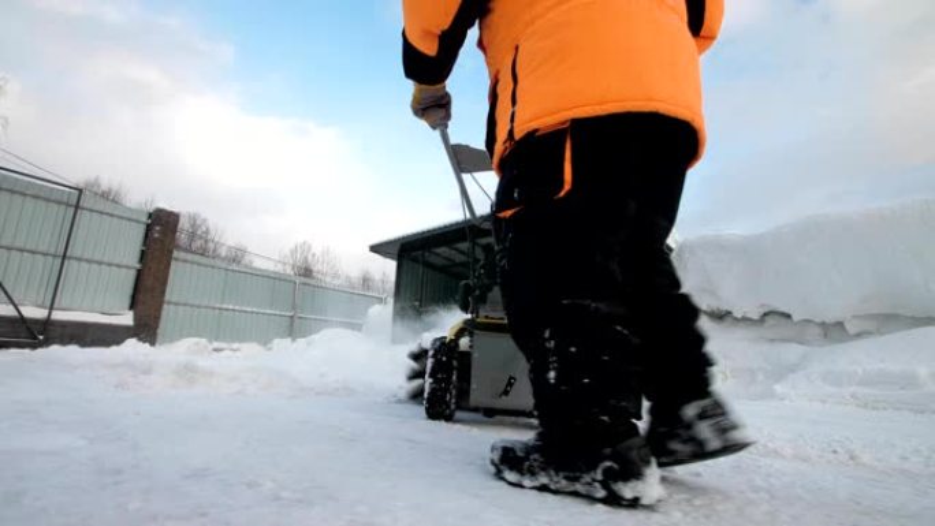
1. The winter boot at (x=581, y=472) further away than the snow blower?
no
2. From the camera, how far is the black pants?
about 3.9 ft
3. What distance separates the boot sole at (x=577, y=493) from the camera?
about 3.5 ft
4. camera to the surface at (x=563, y=75) distance pls
about 4.0 ft
5. Check: the surface at (x=536, y=150) nearer than 3.2 ft to camera?
no
6. How far does the surface at (x=603, y=53) lie from the point of view of this shot?
about 4.0 ft
7. Based on this photo, what's the distance between the snow blower at (x=481, y=329) and the winter boot at (x=581, y=472)?
about 4.0 ft
